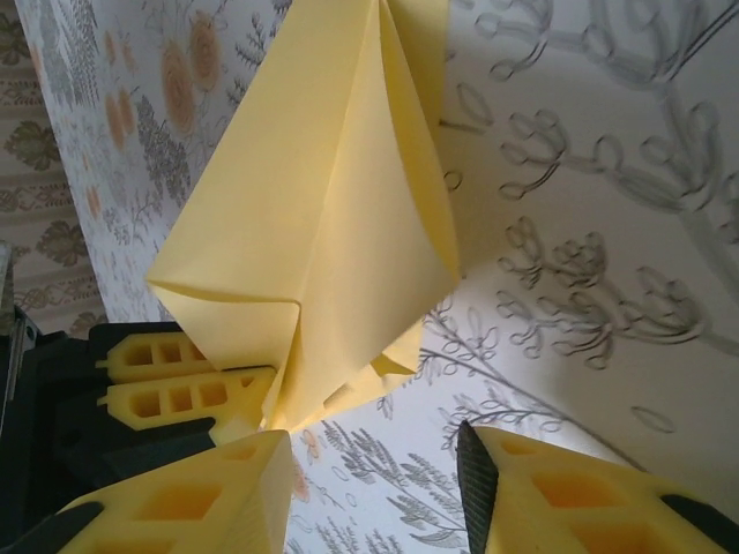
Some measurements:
(1) Estimate the camera's range to the spot at (x=180, y=386).
Options: 48 mm | 309 mm | 90 mm | 167 mm
Solution: 167 mm
(2) Estimate the camera's range to the spot at (x=656, y=162).
Options: 70 mm | 47 mm | 21 mm | 31 mm
Solution: 70 mm
(3) Estimate the camera's range to the spot at (x=499, y=234).
Options: 97 mm | 10 mm | 21 mm | 45 mm
Solution: 97 mm
